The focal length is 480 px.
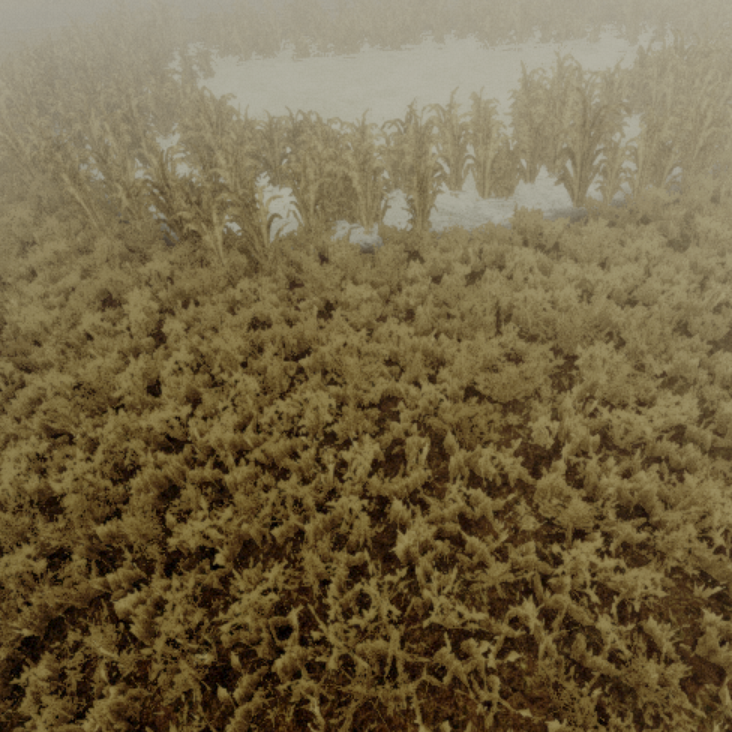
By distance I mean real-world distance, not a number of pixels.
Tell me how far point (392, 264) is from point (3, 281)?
7.29 metres

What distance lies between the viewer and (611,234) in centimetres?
764

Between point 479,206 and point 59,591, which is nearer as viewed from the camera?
point 59,591

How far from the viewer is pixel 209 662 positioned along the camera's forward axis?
169 inches

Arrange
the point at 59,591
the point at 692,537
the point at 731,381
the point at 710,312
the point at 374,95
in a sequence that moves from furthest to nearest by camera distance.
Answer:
the point at 374,95, the point at 710,312, the point at 731,381, the point at 59,591, the point at 692,537

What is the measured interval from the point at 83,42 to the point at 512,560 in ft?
75.4

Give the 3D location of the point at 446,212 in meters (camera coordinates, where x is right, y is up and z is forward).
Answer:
(1.66, 3.19, 9.68)

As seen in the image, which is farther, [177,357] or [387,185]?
[387,185]

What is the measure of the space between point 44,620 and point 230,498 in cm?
201

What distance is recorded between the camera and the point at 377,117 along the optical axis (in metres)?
14.6

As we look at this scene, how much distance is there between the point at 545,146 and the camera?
10.0 m

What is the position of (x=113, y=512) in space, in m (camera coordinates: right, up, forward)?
(-2.91, -1.66, 5.66)

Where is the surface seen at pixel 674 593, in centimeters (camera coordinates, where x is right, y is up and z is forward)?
(279, -203, 453)

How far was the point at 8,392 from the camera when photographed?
704cm

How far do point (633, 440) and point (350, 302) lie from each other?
4142mm

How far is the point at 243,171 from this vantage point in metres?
9.17

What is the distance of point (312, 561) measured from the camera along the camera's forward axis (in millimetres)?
4671

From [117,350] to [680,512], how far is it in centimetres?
734

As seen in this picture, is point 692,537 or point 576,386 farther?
point 576,386

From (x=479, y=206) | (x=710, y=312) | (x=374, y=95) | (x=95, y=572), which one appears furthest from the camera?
(x=374, y=95)

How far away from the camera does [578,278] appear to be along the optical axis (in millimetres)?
7250

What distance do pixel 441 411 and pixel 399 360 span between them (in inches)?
46.9

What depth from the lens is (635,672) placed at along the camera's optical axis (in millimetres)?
3957
